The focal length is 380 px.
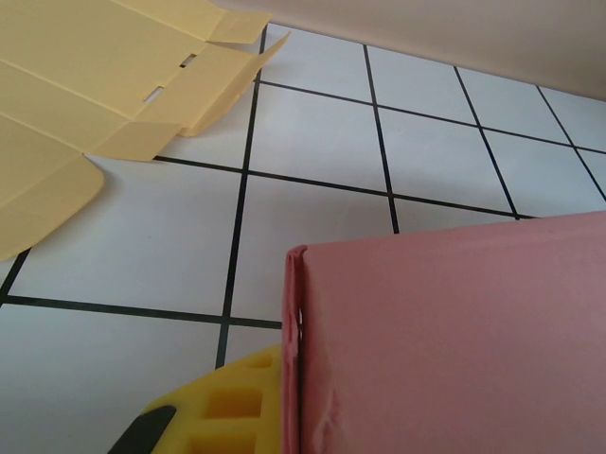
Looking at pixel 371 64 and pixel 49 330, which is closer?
pixel 49 330

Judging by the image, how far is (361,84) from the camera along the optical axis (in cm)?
33.0

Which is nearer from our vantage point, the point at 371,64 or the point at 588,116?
the point at 371,64

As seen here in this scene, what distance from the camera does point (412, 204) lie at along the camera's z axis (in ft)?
0.845

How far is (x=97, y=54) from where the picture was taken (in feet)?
0.877

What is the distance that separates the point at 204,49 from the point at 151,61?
0.042m

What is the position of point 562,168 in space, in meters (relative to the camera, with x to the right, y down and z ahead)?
(0.229, -0.053, 0.325)

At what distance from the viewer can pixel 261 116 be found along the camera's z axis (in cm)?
27.5

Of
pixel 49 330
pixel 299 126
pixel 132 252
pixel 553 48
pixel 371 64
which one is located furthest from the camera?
pixel 553 48

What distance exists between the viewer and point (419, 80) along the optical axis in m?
0.355

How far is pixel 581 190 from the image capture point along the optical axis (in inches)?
12.29

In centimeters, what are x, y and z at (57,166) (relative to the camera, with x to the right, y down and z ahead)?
(-13.7, -3.5, 20.9)

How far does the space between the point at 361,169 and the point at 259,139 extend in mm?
74

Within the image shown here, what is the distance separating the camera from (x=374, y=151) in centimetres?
28.1

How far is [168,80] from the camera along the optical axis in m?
0.267

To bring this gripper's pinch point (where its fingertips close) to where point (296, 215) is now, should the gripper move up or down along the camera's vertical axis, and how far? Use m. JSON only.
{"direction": "up", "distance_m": 0.043}

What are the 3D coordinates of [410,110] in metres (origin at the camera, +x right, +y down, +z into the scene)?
(0.095, -0.103, 0.323)

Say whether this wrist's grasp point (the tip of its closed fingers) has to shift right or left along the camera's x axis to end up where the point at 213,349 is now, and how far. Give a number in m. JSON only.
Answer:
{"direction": "left", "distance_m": 0.042}

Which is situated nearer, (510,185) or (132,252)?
(132,252)

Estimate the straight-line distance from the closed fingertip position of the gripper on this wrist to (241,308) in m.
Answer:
0.099

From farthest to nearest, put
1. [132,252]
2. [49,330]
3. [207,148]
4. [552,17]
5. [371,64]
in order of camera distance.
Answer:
[552,17] → [371,64] → [207,148] → [132,252] → [49,330]

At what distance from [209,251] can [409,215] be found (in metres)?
0.133

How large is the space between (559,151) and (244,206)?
29.9 cm

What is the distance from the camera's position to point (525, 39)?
40.3 centimetres

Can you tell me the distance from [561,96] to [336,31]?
0.256 metres

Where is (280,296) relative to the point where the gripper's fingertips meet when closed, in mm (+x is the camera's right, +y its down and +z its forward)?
(-12, 1, 103)

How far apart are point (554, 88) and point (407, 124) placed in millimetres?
256
